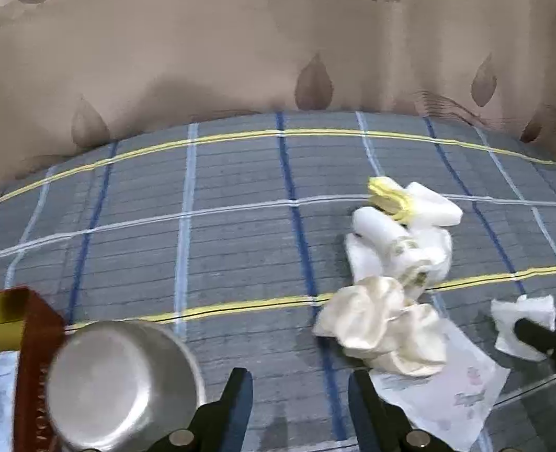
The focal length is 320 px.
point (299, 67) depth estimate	36 cm
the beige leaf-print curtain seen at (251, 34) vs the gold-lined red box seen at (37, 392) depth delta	16 cm
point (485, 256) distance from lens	27 cm
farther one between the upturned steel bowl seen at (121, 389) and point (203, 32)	point (203, 32)
